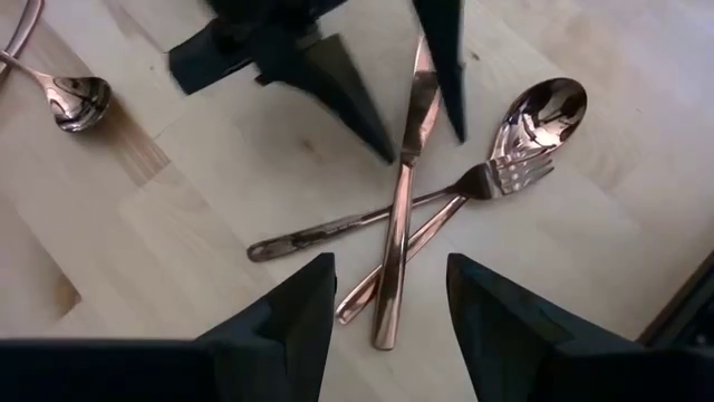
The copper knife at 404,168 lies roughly thirteen centimetres from the fingertips.
